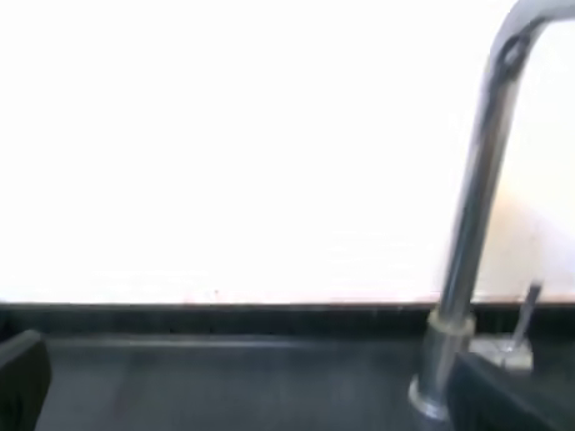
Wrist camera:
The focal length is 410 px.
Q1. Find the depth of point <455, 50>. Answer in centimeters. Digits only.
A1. 37.5

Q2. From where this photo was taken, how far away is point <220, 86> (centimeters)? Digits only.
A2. 37.8

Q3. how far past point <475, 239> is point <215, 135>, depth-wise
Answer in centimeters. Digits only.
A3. 5.2

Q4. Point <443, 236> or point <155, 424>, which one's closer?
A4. point <155, 424>

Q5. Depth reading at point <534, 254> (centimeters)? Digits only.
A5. 45.1

